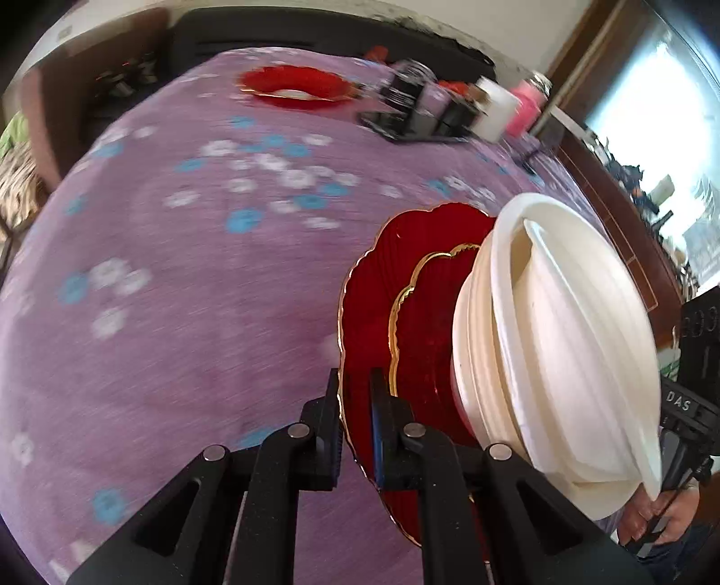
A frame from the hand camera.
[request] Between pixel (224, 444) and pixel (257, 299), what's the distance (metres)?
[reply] Looks like 0.080 metres.
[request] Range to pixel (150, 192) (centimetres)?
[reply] It's about 15.9 centimetres away.
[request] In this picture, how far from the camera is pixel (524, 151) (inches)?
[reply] Looks like 18.0 inches.
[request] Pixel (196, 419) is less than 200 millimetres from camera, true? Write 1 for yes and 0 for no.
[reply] 1
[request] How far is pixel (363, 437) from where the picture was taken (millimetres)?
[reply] It's about 100 millimetres away.
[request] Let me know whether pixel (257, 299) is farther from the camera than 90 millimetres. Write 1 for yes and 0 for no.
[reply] 1
